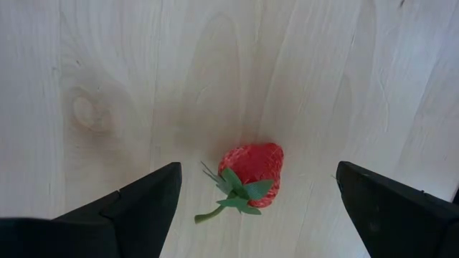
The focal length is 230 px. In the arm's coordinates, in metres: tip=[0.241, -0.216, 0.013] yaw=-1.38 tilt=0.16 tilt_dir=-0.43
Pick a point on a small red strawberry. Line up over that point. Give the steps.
Small red strawberry: pixel (249, 175)
Spot straight below the gripper: (253, 171)
Offset right in the picture ~ -0.002 m
Offset up in the picture ~ -0.001 m
Picture right, in the arm's axes = (cos(yaw), sin(yaw)) = (cos(-1.38), sin(-1.38)) = (0.190, -0.982)
Picture up, in the arm's axes = (-sin(yaw), cos(yaw)) = (0.982, 0.190)
Move = offset right * picture right + offset up * picture up = -0.002 * (0.190, -0.982) + (-0.001) * (0.982, 0.190) = (-0.001, 0.002) m
New position = tip + move = (0.241, -0.216) + (-0.001, 0.002) = (0.240, -0.214) m
Length of the move = sqrt((-0.001)**2 + 0.002**2) = 0.002 m
Already lined up (within 0.02 m)? 0.002 < 0.02, so yes
